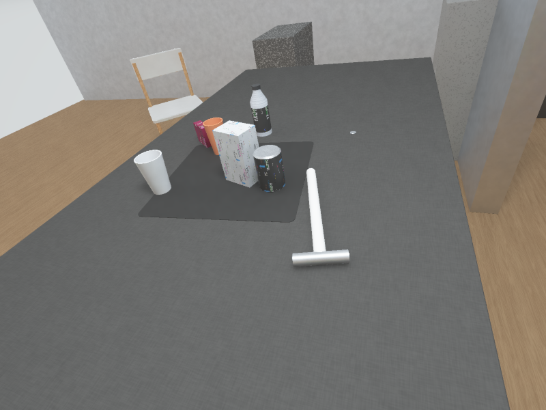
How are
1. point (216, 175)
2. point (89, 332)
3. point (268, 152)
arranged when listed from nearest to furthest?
point (89, 332), point (268, 152), point (216, 175)

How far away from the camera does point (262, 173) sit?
0.795m

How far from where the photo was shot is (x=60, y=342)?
21.73 inches

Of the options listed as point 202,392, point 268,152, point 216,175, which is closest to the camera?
point 202,392

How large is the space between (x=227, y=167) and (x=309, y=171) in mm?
235

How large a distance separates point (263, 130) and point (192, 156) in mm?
273

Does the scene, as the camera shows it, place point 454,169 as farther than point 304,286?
Yes

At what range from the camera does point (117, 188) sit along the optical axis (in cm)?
97.5

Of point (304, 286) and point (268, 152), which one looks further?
point (268, 152)

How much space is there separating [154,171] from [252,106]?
1.385ft

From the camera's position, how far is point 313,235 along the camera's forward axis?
25.46 inches

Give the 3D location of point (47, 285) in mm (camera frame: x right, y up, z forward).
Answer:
(-500, -179, 671)

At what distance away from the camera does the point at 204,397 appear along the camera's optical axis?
44.4 centimetres

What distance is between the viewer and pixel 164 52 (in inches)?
98.26

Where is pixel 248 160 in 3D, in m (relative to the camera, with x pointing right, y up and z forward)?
(-0.066, 0.122, 0.826)

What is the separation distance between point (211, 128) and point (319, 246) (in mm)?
577

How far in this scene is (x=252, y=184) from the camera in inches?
34.16

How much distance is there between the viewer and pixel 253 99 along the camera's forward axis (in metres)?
1.054

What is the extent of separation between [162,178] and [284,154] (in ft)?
1.265

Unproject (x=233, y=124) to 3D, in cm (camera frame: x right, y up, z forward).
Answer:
(-10.9, 22.0, 82.9)

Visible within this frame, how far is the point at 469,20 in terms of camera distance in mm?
1658

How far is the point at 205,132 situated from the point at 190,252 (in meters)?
0.539
